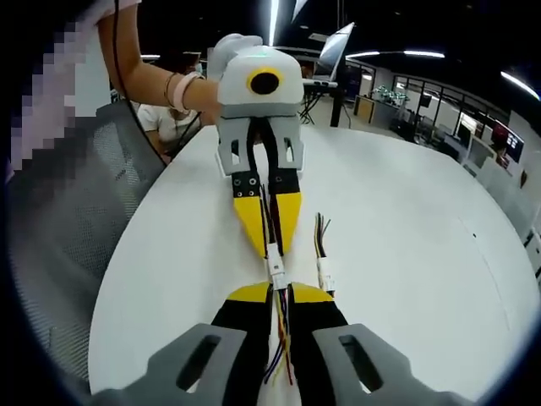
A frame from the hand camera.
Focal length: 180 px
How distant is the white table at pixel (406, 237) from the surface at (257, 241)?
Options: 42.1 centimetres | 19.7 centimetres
19.7 centimetres
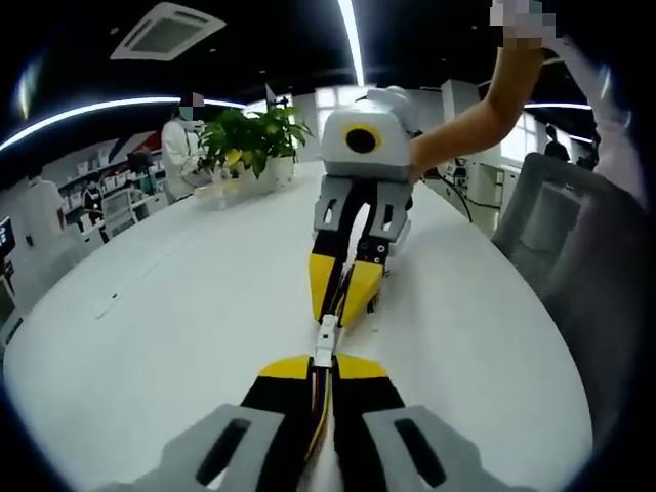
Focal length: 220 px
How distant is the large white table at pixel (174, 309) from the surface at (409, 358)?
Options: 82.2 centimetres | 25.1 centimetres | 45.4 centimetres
25.1 centimetres
